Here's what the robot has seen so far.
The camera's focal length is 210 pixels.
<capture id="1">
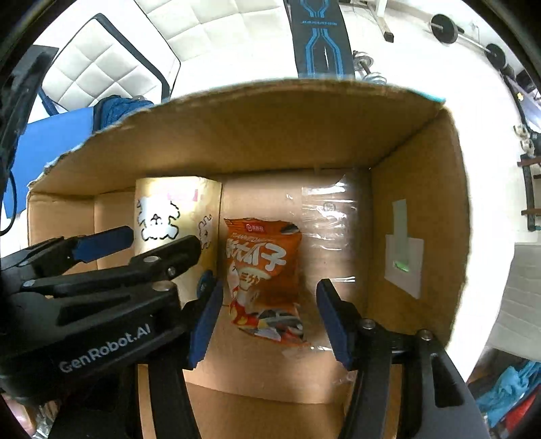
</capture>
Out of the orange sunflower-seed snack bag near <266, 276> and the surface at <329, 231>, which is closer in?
the orange sunflower-seed snack bag near <266, 276>
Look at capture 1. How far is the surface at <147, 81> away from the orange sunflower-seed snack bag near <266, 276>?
73.1 centimetres
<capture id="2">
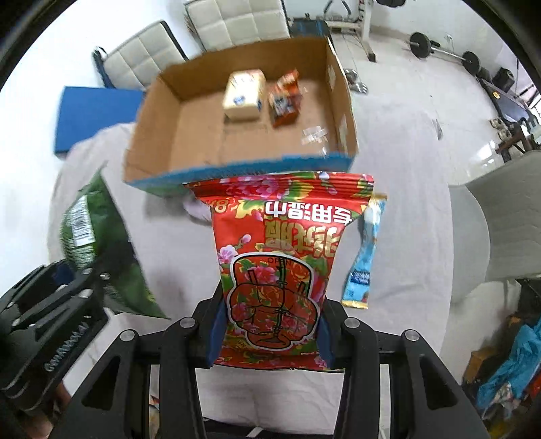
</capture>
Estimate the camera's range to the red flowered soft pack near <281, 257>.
8.3 centimetres
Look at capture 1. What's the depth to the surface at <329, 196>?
15.6 centimetres
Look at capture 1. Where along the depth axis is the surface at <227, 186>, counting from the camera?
16.8 centimetres
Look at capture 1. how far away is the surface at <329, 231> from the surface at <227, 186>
8.8 centimetres
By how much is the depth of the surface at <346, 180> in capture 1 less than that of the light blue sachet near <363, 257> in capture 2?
13.7 centimetres
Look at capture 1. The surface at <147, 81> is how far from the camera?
46.2 centimetres
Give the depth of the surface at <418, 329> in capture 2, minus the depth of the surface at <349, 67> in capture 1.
-39.2 centimetres
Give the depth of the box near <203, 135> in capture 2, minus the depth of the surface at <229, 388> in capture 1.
18.7 centimetres
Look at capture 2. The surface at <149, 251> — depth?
35.9 centimetres
